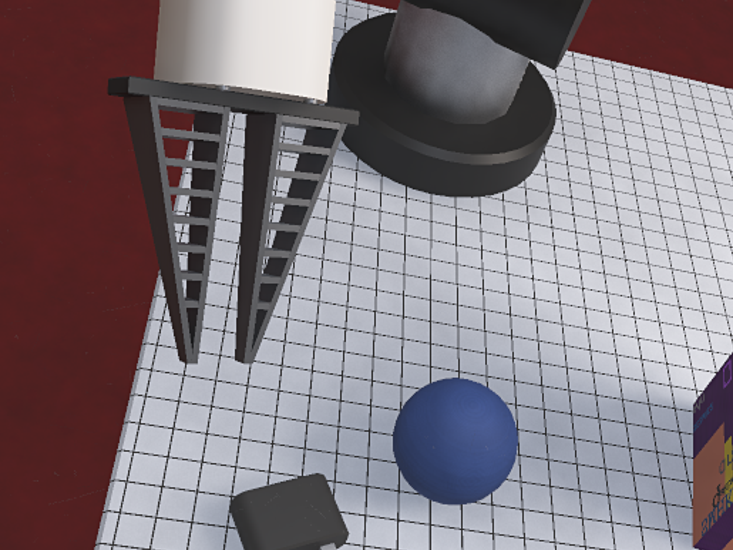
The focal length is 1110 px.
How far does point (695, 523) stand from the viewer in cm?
53.1

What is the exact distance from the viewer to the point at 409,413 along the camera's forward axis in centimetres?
48.9

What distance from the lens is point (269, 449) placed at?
51.0 cm

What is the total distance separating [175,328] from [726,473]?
0.891ft

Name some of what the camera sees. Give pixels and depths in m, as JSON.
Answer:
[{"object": "charger", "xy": [291, 529], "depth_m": 0.468}, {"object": "ball", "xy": [454, 440], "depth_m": 0.473}]

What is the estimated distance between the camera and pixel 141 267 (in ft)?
5.565

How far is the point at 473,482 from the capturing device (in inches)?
18.80

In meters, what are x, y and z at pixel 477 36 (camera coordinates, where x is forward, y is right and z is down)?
(0.597, 0.060, -0.130)

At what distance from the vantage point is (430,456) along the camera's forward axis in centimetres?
47.6

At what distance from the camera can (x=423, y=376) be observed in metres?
0.558

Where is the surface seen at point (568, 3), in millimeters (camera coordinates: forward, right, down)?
(548, 101, -136)

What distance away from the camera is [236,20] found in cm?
37.1
